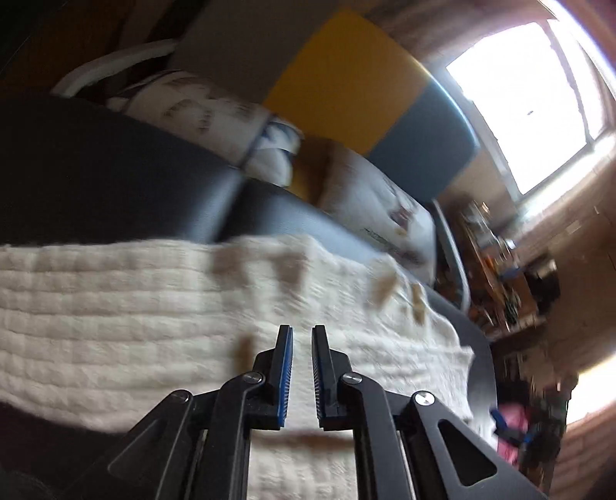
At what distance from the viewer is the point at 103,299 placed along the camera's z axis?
0.353ft

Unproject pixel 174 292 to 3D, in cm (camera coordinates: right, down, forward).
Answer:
(-8.6, 1.7, 14.1)

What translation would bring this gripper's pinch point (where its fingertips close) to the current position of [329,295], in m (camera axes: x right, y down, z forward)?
(0.025, -0.008, 0.092)

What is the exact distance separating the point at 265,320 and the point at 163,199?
0.146 meters

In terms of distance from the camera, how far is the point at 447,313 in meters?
0.443

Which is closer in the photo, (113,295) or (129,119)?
(113,295)

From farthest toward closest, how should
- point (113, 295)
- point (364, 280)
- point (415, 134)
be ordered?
1. point (415, 134)
2. point (364, 280)
3. point (113, 295)

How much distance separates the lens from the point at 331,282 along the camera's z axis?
23.1 cm

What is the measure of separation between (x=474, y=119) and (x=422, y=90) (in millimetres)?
560

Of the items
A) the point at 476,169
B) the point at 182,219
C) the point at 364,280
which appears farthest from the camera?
the point at 476,169

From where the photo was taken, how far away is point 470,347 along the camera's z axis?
46.4cm

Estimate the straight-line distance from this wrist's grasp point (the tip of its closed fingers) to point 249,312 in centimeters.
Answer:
5.4

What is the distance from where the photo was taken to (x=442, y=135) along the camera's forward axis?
66.5cm

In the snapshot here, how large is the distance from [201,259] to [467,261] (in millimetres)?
1352

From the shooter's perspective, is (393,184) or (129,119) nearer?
(129,119)

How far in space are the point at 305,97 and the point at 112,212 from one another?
2.182 feet

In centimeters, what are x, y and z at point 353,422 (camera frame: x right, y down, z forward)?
(1.5, 4.7, 6.0)

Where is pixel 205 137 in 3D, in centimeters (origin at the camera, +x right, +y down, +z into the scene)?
(-20.1, -26.9, 40.7)

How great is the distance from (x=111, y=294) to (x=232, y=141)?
1.414 ft

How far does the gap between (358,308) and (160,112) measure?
52.7cm

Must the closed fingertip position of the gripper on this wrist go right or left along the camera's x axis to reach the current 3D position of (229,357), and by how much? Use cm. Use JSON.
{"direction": "left", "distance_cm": 4.9}

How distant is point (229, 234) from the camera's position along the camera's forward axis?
0.220 metres

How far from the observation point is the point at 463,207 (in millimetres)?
1157

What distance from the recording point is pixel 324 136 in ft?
2.251

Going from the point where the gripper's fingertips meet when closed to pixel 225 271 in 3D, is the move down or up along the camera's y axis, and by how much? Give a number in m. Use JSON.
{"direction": "up", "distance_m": 0.031}

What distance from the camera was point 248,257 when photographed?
0.604 ft

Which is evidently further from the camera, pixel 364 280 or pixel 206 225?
pixel 364 280
